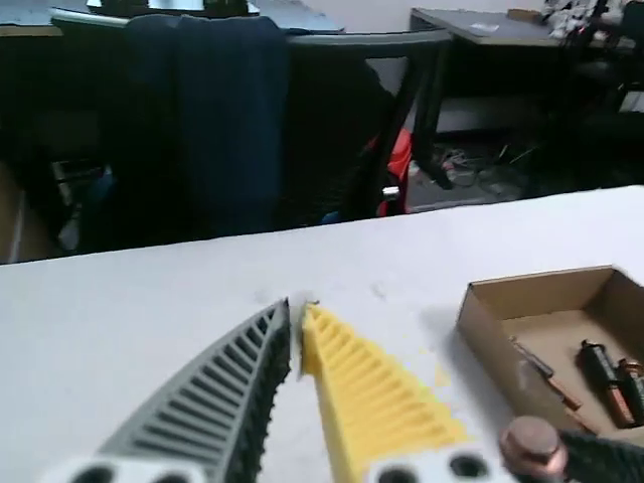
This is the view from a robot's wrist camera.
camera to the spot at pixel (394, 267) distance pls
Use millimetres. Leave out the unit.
465
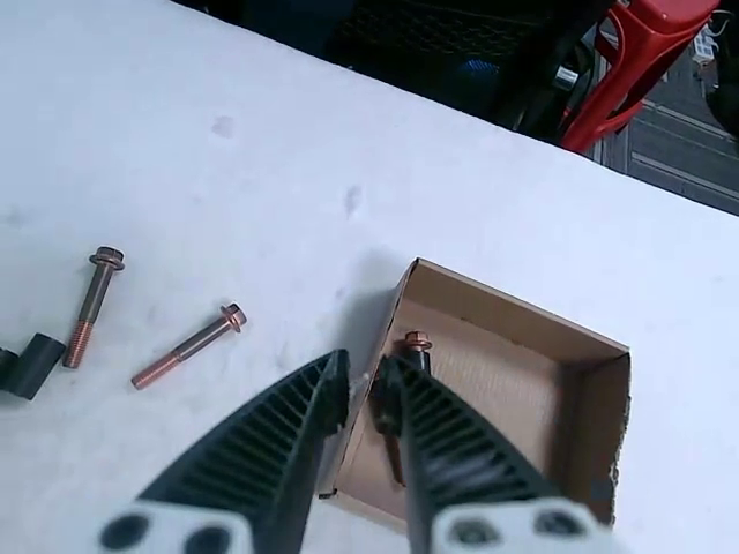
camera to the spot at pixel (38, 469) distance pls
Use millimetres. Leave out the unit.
279
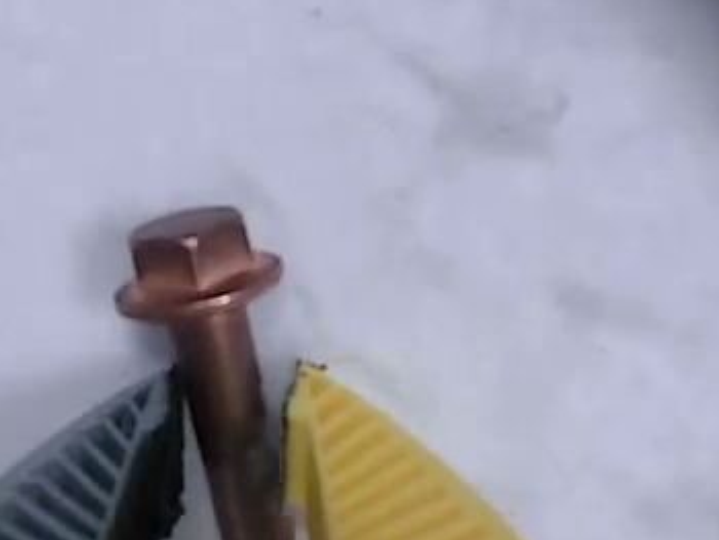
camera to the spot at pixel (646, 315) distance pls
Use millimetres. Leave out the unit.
131
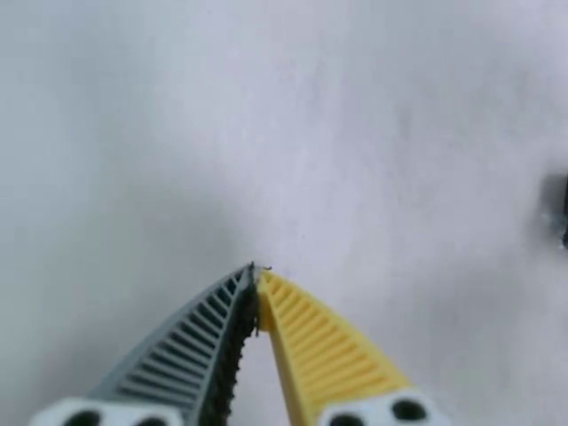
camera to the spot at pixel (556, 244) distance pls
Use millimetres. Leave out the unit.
168
